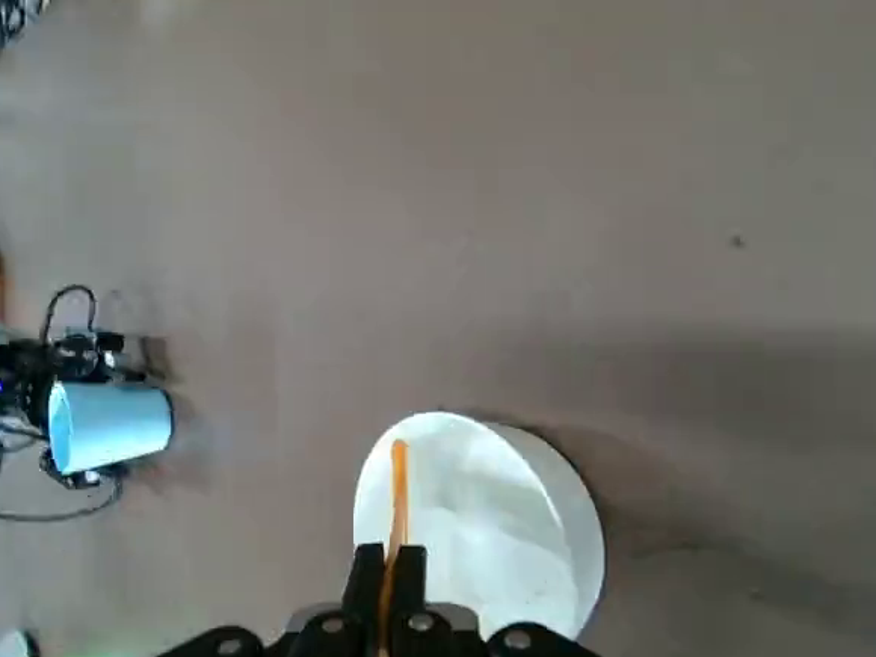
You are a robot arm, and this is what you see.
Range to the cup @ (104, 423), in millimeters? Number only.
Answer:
475
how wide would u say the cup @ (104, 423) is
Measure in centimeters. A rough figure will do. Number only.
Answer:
7
